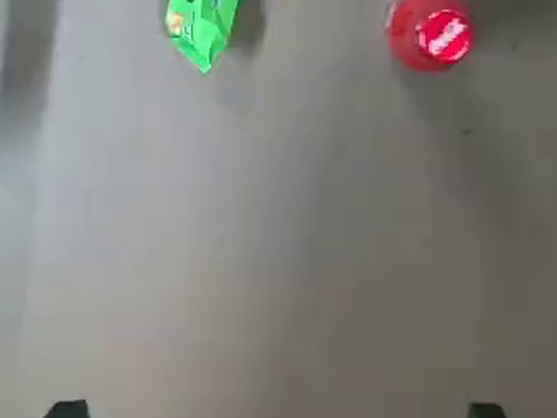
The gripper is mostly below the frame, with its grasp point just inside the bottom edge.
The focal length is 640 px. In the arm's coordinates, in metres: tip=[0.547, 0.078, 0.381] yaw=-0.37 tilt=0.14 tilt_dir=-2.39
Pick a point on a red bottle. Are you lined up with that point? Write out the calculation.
Red bottle: pixel (427, 22)
Where the gripper would land: (338, 140)
Error right in the image ≈ 0.051 m
Error up in the image ≈ 0.093 m
Image right, in the arm's axes = (cos(yaw), sin(yaw)) = (cos(-0.37), sin(-0.37)) = (0.932, -0.362)
Image up, in the arm's axes = (-sin(yaw), cos(yaw)) = (0.362, 0.932)
Move = error right * image right + error up * image up = 0.051 * (0.932, -0.362) + 0.093 * (0.362, 0.932) = (0.081, 0.068) m
Goal = tip + move = (0.547, 0.078) + (0.081, 0.068) = (0.628, 0.146) m
Length of the move = sqrt(0.081^2 + 0.068^2) = 0.106 m
Lined up (within 0.02 m)? 0.106 >= 0.02, so no
